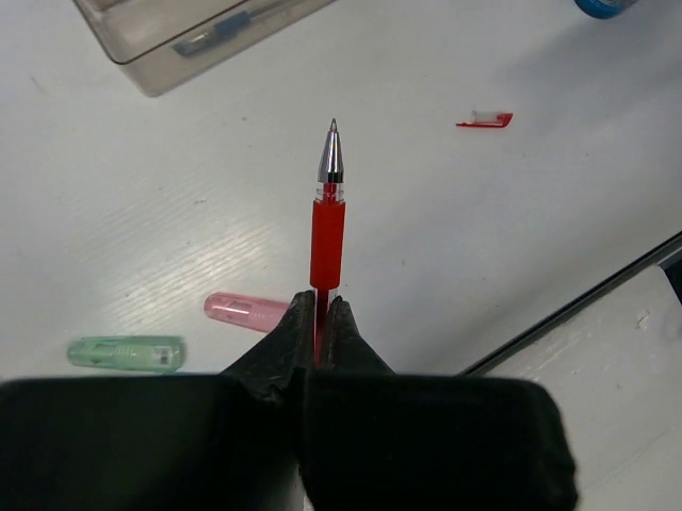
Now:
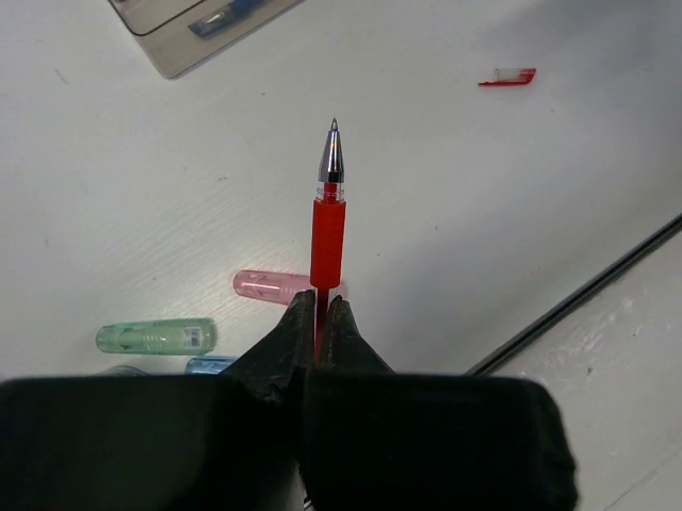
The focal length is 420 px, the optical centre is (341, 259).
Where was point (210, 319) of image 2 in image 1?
[181, 338]
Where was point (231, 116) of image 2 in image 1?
[211, 139]
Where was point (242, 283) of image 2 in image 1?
[213, 306]
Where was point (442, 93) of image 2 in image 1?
[421, 130]
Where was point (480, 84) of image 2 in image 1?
[457, 125]
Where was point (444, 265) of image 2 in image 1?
[409, 299]
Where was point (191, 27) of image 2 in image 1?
[174, 47]
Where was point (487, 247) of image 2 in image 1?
[450, 284]
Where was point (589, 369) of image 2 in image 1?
hidden
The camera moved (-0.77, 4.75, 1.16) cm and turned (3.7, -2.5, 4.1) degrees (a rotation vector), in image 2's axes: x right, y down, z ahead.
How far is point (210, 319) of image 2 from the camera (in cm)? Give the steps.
In image 1: (181, 338)
Lens distortion: small
Corrected for the turn = (181, 338) rotated by (-3.7, 2.5, -4.1) degrees = (206, 376)
Disparity in y = 376 - 319 = 57 px
Pixels from centre = 376 - 259 = 117 px
Depth = (focal length * move down - pixels from centre * move ahead) / disparity = (420 * 4.75 - 117 * 1.16) / 57 = (1995 - 135.72) / 57 = 1859.28 / 57 = 32.6 cm
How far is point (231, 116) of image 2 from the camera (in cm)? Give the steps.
In image 1: (211, 139)
Lens distortion: small
Corrected for the turn = (211, 139) rotated by (-3.7, 2.5, -4.1) degrees = (226, 178)
Disparity in y = 178 - 116 = 62 px
Pixels from centre = 178 - 259 = -81 px
Depth = (focal length * move down - pixels from centre * move ahead) / disparity = (420 * 4.75 - (-81) * 1.16) / 62 = (1995 - (-93.96)) / 62 = 2088.96 / 62 = 33.7 cm
